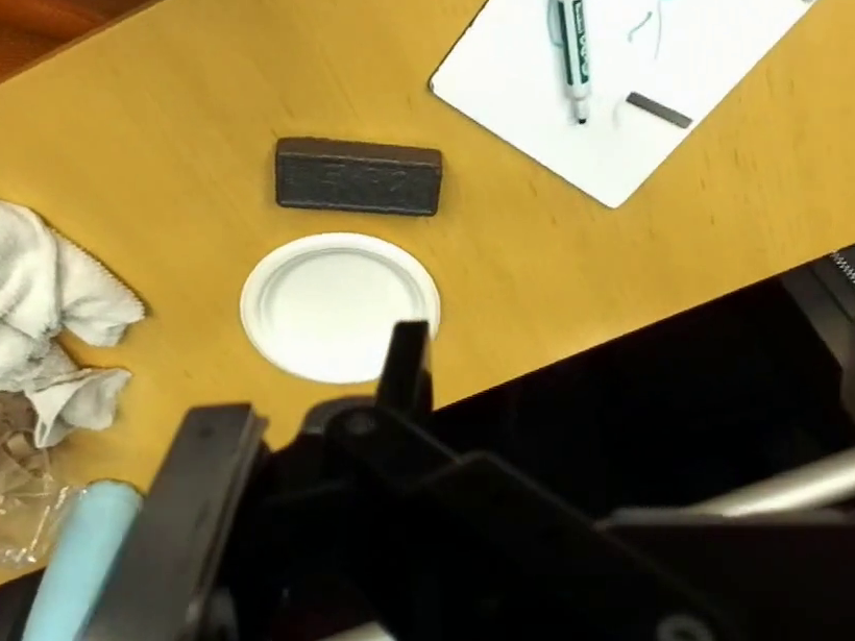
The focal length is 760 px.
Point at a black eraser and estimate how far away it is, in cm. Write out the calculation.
Pixel: (341, 175)
Edge pixels: (275, 170), (440, 181)
Size in pixels = sqrt((440 - 275)**2 + (181 - 170)**2) = 165 px
True size ~ 12.4 cm
Depth = focal length * true size / size in pixels = 760 * 12.4 / 165 = 57.1 cm
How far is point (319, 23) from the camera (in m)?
0.537
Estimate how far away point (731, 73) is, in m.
0.591
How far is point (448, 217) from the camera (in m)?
0.642
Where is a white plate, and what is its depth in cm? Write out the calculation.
Pixel: (336, 285)
Edge pixels: (241, 307), (439, 307)
Size in pixels = 439 - 241 = 198 px
True size ~ 17.1 cm
Depth = focal length * true size / size in pixels = 760 * 17.1 / 198 = 65.6 cm
